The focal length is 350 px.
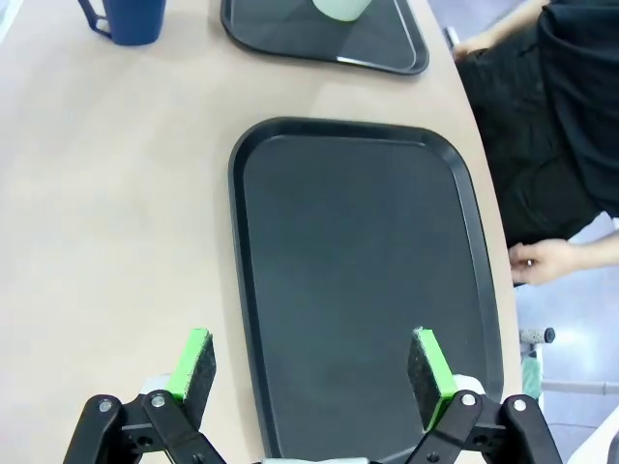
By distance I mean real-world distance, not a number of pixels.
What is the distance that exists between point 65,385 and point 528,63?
0.636 meters

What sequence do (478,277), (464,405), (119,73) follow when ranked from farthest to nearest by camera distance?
(478,277) > (119,73) > (464,405)

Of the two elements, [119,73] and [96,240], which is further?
[119,73]

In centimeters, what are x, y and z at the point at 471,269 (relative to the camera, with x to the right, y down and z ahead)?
(17.5, 3.3, 35.6)

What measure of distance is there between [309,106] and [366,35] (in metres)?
0.151

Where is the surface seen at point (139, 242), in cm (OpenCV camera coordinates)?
(-13.8, 0.2, 25.6)

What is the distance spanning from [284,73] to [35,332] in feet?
1.106

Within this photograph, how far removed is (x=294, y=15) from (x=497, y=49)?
31.7cm

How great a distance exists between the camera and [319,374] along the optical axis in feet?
0.911

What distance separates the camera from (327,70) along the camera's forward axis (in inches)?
13.93

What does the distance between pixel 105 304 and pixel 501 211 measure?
0.496m

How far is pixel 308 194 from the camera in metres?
0.309

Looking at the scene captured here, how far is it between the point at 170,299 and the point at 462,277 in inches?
11.33

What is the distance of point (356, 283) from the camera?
306mm

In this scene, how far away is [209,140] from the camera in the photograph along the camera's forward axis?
0.960 ft

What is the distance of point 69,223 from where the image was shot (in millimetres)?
238

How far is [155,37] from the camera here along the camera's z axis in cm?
28.8

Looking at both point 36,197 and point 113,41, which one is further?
point 113,41

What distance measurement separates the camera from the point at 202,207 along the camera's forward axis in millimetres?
279

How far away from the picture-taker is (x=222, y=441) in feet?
0.795

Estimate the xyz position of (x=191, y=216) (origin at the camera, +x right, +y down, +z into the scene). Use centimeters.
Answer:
(-9.9, -1.9, 27.4)

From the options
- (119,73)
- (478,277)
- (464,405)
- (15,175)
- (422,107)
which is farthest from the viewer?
(422,107)

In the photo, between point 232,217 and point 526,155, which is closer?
point 232,217
